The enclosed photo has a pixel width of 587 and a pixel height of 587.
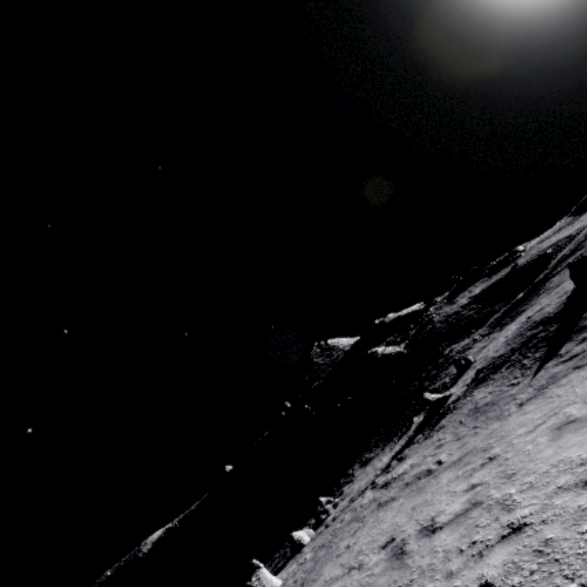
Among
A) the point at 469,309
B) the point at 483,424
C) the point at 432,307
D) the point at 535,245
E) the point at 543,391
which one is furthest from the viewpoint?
the point at 432,307

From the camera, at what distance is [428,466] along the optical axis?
13.9 metres

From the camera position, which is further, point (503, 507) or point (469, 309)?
point (469, 309)

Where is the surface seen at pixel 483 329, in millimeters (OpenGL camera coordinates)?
(16218, -2934, -35910)

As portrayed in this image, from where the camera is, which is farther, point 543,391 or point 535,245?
point 535,245

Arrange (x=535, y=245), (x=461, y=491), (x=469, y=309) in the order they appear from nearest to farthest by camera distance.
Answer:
1. (x=461, y=491)
2. (x=469, y=309)
3. (x=535, y=245)

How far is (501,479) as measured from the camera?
26.5 feet

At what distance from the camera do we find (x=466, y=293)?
52647 mm

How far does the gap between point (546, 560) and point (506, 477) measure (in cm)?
341

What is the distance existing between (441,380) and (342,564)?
22.3 metres

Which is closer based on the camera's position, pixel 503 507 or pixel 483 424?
pixel 503 507

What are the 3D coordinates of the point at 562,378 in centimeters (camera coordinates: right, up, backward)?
(722, -224, -1119)

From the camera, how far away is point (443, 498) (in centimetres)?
988

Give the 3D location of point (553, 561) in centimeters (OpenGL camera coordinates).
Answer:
(278, -281, -461)

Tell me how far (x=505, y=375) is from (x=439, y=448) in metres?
4.29

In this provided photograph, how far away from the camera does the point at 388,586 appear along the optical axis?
7.75 metres

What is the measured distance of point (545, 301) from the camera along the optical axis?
22.3m

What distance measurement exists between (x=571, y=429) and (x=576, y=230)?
38.2 metres

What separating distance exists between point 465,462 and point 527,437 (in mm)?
2479

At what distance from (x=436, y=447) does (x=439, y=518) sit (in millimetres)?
7234

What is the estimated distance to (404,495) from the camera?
13021 mm

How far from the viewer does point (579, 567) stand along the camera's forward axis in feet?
13.8

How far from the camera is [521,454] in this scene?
27.6 ft
